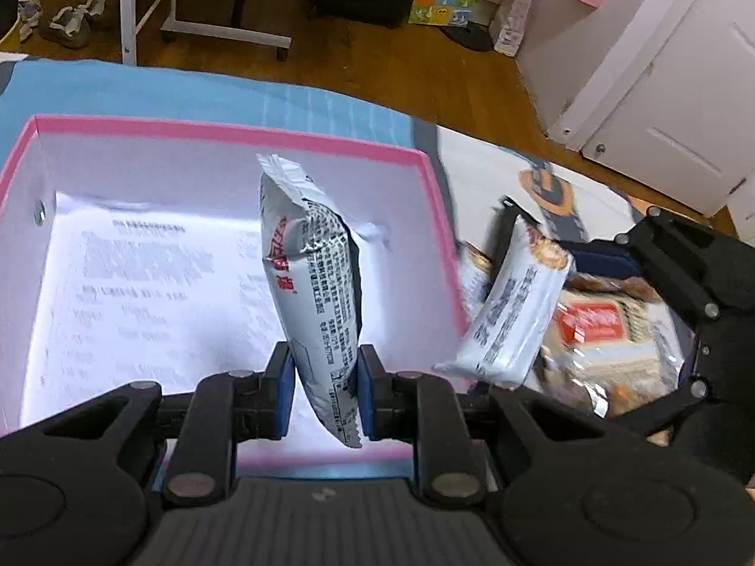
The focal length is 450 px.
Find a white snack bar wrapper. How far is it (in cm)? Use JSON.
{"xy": [310, 254], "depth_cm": 11.1}
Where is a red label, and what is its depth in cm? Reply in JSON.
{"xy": [592, 322], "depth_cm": 33.5}
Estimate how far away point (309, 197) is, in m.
0.12
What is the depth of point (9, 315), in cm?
24.2
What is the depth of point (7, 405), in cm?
22.6
